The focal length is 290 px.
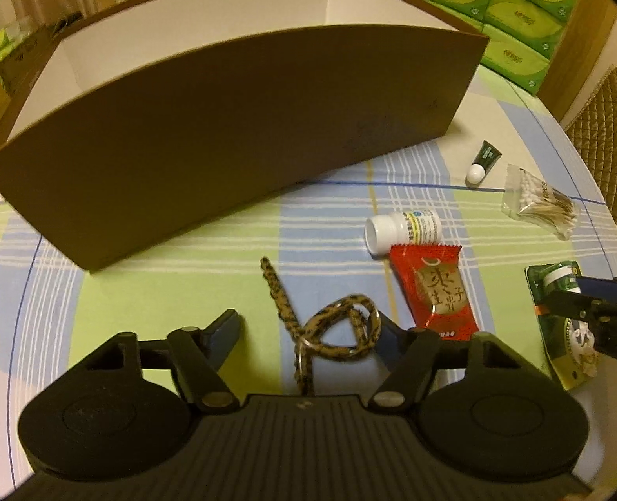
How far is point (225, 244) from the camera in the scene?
0.19 meters

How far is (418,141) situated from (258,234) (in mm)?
166

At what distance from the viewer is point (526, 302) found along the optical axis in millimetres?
177

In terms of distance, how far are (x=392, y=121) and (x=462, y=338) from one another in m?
0.16

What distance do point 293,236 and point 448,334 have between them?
11.6cm

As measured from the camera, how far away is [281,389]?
0.15 m

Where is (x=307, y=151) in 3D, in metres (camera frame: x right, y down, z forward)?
(-0.001, -0.065, 0.183)

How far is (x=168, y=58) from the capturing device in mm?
88

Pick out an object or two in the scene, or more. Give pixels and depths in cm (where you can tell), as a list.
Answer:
- wooden panel (575, 47)
- leopard-print hair clip (329, 329): 16.4 cm
- brown box (230, 152): 15.1 cm

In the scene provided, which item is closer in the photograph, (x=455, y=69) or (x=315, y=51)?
(x=315, y=51)

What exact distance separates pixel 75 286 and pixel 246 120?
0.552 feet

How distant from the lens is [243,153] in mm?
157

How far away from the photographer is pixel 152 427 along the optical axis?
4.7cm

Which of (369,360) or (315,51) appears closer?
(315,51)

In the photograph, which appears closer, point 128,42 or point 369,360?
point 369,360

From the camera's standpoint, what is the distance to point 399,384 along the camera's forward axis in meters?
0.06

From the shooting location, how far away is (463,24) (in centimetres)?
16.2

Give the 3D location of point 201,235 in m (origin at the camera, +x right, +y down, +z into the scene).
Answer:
(-0.073, -0.010, 0.189)
